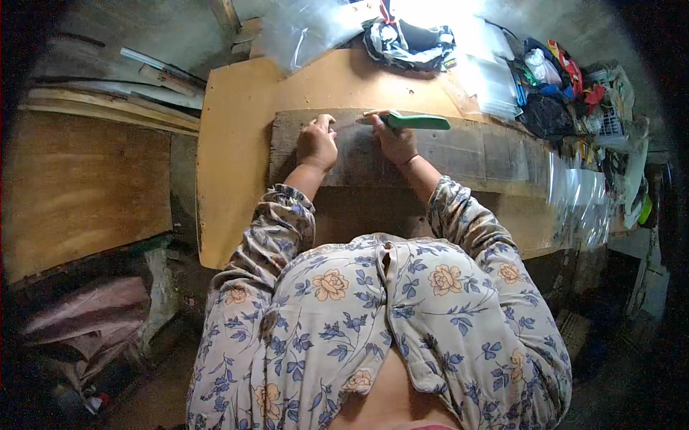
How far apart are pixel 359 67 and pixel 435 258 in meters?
0.44

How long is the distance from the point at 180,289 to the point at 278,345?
1715 mm

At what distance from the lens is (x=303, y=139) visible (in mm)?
347

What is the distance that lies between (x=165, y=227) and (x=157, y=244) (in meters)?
0.18

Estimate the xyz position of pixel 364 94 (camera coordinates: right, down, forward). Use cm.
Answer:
(5.8, -26.3, 43.0)

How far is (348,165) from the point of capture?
16.17 inches

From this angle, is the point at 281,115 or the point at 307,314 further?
the point at 281,115

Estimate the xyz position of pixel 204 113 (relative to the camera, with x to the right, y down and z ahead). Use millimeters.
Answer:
(-337, -256, 441)

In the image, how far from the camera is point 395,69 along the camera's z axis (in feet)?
1.38

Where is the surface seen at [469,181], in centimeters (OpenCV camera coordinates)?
(27.6, -6.9, 40.1)

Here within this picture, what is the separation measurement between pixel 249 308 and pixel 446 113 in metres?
0.53

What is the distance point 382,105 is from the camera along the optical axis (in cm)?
43.2

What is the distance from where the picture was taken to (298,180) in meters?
0.34

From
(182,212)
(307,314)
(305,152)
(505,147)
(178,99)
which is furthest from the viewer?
(182,212)

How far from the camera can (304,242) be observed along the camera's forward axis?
13.90 inches

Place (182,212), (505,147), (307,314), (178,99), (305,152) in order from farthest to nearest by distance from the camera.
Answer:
(182,212) > (178,99) > (505,147) > (305,152) > (307,314)

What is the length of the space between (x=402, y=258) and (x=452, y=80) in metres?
0.47

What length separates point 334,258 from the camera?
0.25 metres

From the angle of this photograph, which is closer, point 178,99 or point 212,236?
point 212,236

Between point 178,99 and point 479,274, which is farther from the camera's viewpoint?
point 178,99

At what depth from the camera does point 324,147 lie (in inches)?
13.92

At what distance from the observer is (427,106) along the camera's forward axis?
0.42m

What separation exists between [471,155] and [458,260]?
0.30 metres
